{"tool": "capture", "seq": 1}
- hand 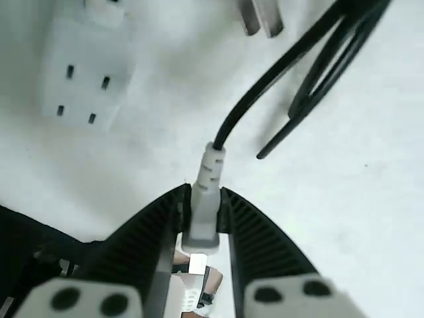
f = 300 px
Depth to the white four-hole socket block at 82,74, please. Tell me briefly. Around 10.5 cm.
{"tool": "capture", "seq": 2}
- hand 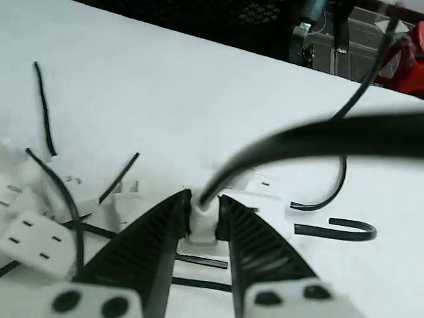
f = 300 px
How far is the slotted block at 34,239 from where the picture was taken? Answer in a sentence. It's 19.5 cm away.
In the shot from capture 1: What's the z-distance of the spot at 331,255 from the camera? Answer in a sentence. I'd estimate 21.4 cm.
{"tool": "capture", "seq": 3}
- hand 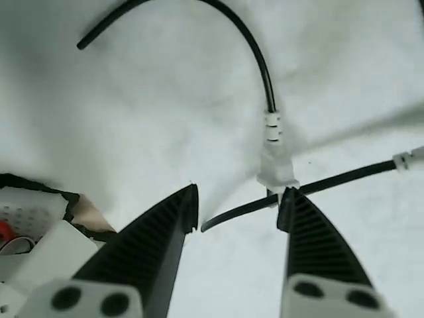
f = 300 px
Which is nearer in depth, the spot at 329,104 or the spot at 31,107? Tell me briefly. the spot at 329,104
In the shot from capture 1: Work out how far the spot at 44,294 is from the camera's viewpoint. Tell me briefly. Depth: 7.2 cm.
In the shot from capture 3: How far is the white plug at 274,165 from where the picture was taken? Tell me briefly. Somewhere near 15.6 cm.
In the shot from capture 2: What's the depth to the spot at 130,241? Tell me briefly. Roughly 9.9 cm from the viewpoint.
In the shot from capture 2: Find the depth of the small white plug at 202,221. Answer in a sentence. The camera is 12.3 cm from the small white plug at 202,221.
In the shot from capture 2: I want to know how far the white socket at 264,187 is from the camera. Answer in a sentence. The white socket at 264,187 sits about 23.8 cm away.
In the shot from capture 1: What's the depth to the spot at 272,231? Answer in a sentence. I'd estimate 10.2 cm.
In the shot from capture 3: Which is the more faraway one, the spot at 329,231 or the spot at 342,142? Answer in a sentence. It's the spot at 342,142.
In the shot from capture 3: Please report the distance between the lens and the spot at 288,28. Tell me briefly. About 12.4 cm from the camera.
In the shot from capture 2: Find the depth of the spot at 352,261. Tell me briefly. Roughly 24.2 cm.
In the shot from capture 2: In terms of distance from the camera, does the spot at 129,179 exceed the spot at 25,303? yes
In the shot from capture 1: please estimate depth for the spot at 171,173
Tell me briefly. Somewhere near 17.2 cm.
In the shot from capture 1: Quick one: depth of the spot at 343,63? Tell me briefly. Estimated at 10.4 cm.
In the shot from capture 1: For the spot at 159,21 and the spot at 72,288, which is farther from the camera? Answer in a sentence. The spot at 159,21 sits farther back.
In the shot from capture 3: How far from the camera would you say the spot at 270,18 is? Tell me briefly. Roughly 12.3 cm from the viewpoint.
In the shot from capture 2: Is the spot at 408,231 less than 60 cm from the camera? yes
